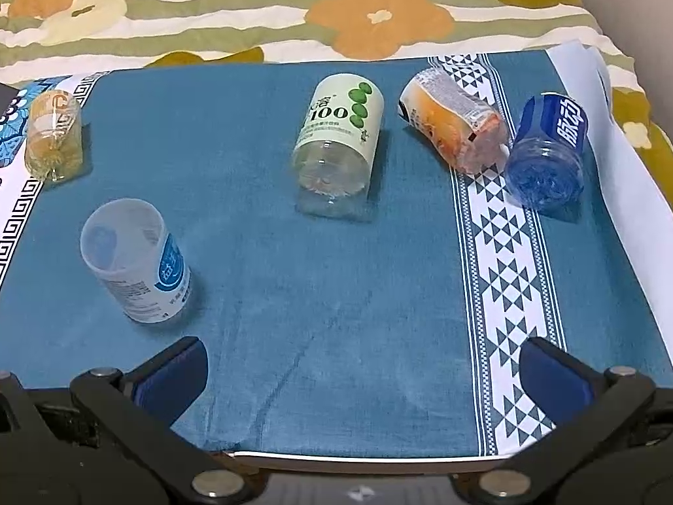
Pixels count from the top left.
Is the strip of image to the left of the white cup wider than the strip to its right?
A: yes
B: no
B

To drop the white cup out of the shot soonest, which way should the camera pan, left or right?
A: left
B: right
B

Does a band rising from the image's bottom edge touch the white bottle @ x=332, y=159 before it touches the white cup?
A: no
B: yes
A

